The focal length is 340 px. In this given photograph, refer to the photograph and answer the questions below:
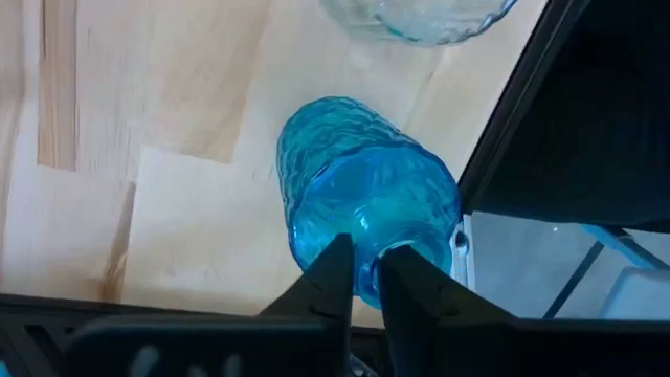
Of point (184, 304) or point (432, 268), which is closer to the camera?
point (432, 268)

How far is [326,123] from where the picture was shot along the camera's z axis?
149mm

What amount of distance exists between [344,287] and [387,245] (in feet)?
0.093

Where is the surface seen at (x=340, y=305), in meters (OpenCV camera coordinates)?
(0.001, 0.021, 0.063)

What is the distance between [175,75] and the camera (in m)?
0.155

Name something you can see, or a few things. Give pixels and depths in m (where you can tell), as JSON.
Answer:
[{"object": "clear vase", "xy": [420, 19]}, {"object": "teal vase", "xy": [360, 214], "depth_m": 0.102}]

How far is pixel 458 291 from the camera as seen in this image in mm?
67

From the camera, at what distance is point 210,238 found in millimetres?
194

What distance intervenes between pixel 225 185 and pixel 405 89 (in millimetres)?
109

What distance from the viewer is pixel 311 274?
0.244ft

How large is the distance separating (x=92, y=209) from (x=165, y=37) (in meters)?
0.096

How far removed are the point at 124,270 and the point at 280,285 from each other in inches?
3.53

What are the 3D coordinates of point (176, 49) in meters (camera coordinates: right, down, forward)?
(-0.072, -0.064, 0.151)

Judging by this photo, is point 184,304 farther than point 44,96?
Yes

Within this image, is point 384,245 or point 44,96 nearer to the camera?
point 384,245

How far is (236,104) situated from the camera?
16.6cm

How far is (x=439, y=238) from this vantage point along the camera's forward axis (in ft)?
0.337

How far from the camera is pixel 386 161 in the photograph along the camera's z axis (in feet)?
0.351
